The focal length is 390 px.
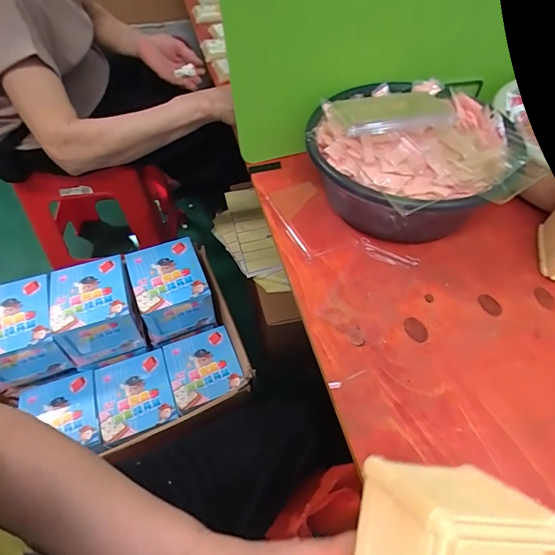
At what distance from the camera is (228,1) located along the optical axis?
0.449 m

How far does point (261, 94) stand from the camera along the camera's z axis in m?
0.685

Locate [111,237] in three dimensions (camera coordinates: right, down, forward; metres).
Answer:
(-0.611, -0.147, 1.432)

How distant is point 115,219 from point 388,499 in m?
1.384

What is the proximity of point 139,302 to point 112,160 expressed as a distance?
286mm

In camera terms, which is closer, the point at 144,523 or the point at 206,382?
the point at 144,523

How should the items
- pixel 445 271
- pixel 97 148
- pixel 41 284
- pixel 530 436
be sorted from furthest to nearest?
pixel 41 284
pixel 97 148
pixel 445 271
pixel 530 436

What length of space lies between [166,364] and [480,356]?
0.608 meters

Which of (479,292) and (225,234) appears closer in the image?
(479,292)

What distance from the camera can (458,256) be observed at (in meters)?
0.503

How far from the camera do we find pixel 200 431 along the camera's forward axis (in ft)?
2.083

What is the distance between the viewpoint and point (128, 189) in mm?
1305

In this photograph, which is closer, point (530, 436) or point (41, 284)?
point (530, 436)

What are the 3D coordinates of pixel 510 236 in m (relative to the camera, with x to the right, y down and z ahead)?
(0.314, -0.056, 0.524)

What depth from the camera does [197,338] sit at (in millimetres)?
858

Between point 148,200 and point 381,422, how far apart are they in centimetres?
120.4

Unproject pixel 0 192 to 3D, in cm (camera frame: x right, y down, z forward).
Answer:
(-97.2, -29.9, 137.0)

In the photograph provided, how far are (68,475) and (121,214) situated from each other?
123.4 cm

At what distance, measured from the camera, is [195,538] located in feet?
0.836

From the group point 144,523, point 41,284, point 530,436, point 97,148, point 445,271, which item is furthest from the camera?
point 41,284

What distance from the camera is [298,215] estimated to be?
651 millimetres

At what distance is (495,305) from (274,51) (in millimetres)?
488

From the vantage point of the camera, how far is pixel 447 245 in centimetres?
51.3
